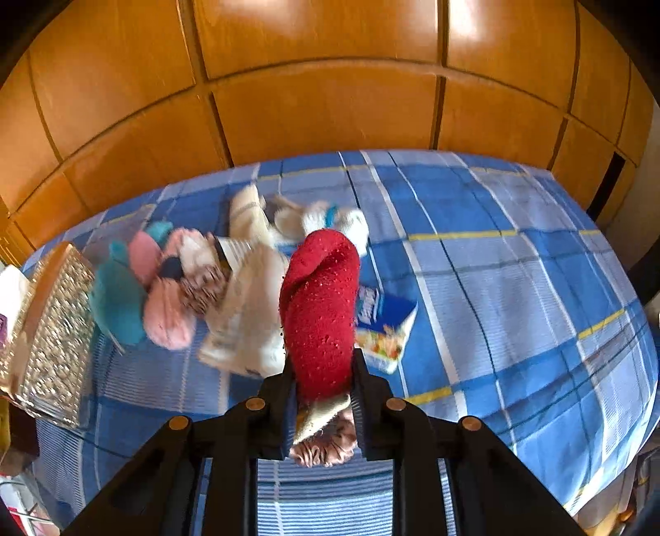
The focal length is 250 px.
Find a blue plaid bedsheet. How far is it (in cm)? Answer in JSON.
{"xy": [530, 335], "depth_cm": 17.4}
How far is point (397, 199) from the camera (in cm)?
29.0
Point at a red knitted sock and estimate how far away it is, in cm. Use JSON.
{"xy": [319, 287], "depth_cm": 10.5}
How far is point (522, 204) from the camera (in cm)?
28.5
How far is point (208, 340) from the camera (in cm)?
14.1
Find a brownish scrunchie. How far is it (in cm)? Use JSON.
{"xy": [326, 451], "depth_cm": 13.1}
